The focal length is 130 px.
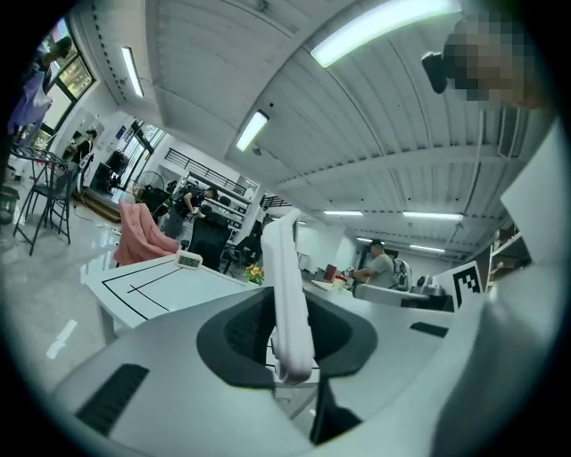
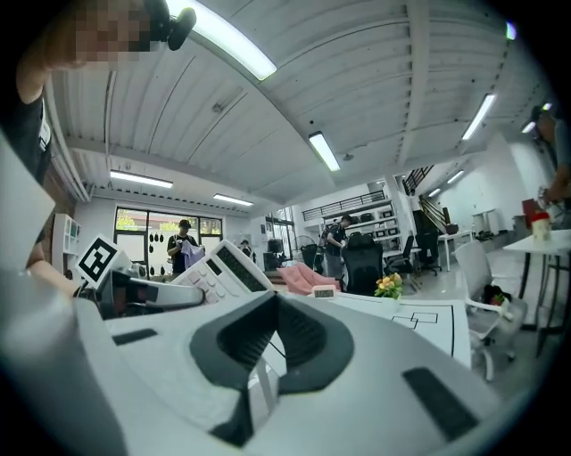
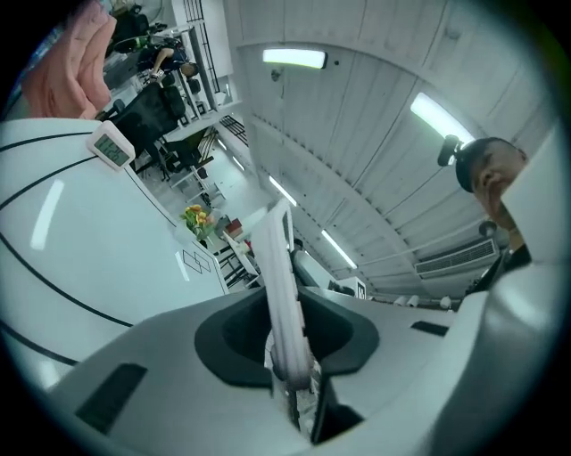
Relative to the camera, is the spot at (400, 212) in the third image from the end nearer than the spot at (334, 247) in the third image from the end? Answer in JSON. {"result": true}
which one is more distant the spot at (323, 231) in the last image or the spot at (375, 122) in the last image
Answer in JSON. {"result": "spot at (323, 231) in the last image"}
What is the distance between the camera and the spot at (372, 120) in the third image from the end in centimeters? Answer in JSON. {"result_cm": 129}
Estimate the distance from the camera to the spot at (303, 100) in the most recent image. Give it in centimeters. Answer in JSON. {"result_cm": 177}
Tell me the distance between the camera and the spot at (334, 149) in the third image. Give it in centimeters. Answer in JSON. {"result_cm": 202}
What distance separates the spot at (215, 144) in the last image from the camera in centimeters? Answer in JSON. {"result_cm": 475}
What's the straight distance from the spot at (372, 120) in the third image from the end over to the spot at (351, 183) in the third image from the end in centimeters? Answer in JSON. {"result_cm": 161}
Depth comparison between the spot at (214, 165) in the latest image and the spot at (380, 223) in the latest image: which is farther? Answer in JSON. {"result": "spot at (214, 165) in the latest image"}
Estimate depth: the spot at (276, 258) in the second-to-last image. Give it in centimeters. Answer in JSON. {"result_cm": 548}
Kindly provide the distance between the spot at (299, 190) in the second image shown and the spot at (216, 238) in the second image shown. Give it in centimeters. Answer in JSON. {"result_cm": 349}
